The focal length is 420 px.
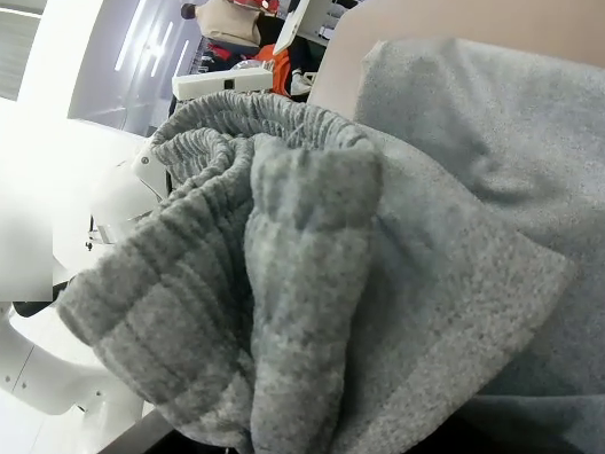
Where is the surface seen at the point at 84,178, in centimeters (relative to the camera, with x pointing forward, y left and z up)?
(386.3, 224.9, 50.0)

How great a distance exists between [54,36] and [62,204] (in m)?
1.76

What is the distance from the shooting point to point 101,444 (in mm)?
567

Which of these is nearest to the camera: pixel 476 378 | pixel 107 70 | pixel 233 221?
pixel 476 378

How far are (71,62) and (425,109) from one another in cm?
430.8

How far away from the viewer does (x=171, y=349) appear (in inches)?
3.36

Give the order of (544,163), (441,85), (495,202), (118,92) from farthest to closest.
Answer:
(118,92)
(441,85)
(495,202)
(544,163)

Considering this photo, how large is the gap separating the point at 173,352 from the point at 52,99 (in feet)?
14.81

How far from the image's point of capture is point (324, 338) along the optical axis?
7.9 cm

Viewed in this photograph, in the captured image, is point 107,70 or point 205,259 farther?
point 107,70

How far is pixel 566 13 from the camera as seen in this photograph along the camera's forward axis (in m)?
0.16

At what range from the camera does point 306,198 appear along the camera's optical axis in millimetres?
78

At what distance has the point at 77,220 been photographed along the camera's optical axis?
399.5 cm

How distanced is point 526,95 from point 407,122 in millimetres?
83

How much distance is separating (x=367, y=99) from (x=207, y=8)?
408.9cm

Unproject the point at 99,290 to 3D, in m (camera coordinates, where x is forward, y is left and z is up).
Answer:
(0.083, 0.045, -0.014)

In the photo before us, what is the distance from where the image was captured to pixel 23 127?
3483 millimetres

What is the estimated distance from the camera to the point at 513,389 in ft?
0.48

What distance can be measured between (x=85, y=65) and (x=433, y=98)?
443.5 cm

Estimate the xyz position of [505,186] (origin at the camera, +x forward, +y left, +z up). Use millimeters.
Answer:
(189, -101, 20)

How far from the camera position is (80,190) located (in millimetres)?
3893

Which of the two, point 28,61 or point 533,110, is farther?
point 28,61
